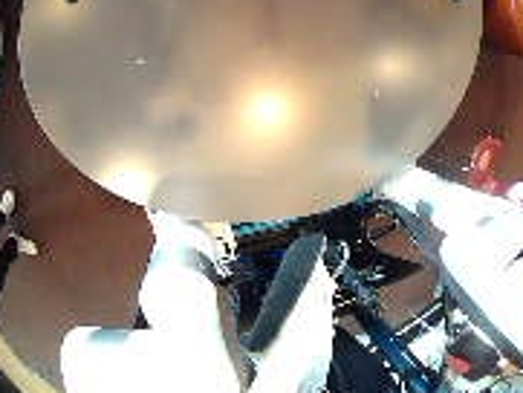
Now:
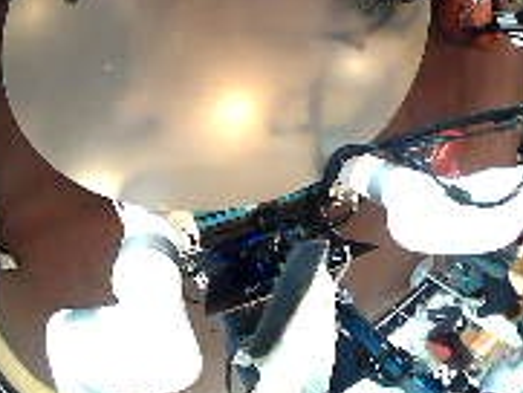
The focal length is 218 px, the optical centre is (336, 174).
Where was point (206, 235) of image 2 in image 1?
[242, 243]
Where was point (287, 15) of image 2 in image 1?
[335, 9]
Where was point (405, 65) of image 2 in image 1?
[455, 68]
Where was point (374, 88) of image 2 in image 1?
[424, 92]
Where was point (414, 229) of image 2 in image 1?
[465, 249]
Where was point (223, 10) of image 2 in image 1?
[266, 0]
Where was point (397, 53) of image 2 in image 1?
[447, 55]
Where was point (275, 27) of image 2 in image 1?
[323, 21]
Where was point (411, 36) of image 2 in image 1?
[461, 37]
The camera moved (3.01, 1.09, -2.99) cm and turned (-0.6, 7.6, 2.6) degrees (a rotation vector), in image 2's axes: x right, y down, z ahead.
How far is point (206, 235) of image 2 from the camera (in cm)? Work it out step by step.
Match in image 1: (242, 243)
Lens distortion: too large to triangulate
Depth by eye ≈ 39.7 cm
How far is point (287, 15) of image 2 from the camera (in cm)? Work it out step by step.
Match in image 1: (335, 9)
Lens distortion: too large to triangulate
Depth by eye ≈ 29.5 cm
